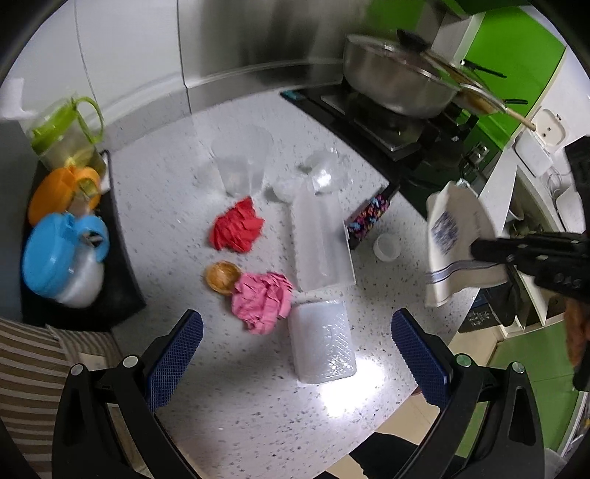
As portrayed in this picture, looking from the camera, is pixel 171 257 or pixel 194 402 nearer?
pixel 194 402

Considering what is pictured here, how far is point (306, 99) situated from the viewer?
383mm

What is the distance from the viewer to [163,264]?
0.697 ft

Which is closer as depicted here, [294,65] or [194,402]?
[194,402]

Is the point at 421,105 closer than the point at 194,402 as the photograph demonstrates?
No

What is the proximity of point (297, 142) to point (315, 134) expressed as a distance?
0.042 m

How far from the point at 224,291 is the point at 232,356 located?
0.201 feet

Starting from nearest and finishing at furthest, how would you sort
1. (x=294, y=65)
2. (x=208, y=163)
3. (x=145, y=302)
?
1. (x=145, y=302)
2. (x=208, y=163)
3. (x=294, y=65)

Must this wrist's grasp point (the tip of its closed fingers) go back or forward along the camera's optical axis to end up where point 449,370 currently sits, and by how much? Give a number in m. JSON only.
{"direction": "back", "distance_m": 0.072}

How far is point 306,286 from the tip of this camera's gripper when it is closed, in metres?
0.095

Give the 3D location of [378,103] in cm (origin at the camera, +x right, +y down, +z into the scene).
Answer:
(13.2, -24.0, 29.8)

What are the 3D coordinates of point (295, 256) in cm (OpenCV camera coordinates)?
(-0.2, 0.6, 23.8)

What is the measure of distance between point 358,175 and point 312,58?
34.3cm

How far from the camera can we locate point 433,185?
0.318 metres

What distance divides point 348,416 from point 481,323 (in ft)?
3.807

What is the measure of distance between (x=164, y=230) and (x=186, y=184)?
71mm

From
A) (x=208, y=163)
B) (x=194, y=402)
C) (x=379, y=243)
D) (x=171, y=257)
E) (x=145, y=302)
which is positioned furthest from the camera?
(x=208, y=163)

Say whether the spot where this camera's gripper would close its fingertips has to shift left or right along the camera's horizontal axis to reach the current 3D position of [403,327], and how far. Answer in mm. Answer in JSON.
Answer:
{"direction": "right", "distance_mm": 50}

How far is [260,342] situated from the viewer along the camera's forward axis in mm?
195

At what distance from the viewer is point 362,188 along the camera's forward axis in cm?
29.6

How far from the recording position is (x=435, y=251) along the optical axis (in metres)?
0.150

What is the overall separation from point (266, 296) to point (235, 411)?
11.4cm

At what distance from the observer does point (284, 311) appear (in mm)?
188

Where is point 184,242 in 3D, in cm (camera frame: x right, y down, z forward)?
(-12.3, -0.8, 22.7)

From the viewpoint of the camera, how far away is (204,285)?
0.692 feet

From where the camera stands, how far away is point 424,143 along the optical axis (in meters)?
0.352

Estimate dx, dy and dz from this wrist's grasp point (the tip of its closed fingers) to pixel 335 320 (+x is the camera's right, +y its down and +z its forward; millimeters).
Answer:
(31, 23, 48)
